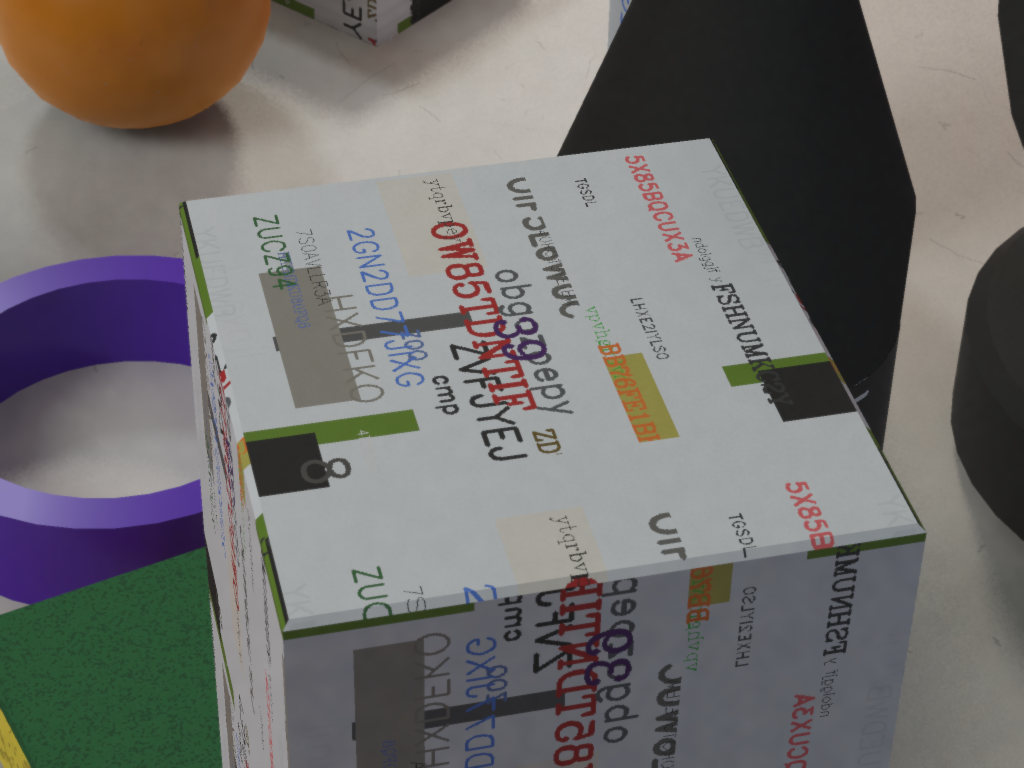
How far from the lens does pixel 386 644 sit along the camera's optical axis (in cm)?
25.6

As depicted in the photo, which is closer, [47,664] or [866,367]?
[866,367]

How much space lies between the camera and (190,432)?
1.908 feet

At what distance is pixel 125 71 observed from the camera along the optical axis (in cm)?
63.7

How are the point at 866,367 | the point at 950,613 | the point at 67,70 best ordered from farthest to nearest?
the point at 67,70, the point at 950,613, the point at 866,367

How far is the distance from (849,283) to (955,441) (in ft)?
0.610

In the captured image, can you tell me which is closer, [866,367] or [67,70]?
[866,367]

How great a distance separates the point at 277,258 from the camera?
0.298 m

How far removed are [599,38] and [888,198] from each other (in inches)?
12.64

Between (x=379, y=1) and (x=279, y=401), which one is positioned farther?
(x=379, y=1)

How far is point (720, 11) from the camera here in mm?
380

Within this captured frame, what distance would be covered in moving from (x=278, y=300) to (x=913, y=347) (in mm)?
342

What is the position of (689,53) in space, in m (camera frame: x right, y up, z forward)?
(0.027, 0.050, 0.385)

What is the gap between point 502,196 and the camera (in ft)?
1.014

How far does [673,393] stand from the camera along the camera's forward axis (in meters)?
0.280

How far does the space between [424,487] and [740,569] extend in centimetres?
3.4

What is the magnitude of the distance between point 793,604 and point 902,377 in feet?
1.123

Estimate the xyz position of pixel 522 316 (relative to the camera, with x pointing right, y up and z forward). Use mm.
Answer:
(1, 8, 291)

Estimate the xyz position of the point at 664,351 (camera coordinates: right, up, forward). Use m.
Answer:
(0.017, 0.004, 0.286)

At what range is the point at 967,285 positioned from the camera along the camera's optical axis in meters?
0.631

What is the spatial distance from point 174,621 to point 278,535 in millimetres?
239

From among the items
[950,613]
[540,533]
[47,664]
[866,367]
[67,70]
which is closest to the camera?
[540,533]

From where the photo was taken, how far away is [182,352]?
0.598 m
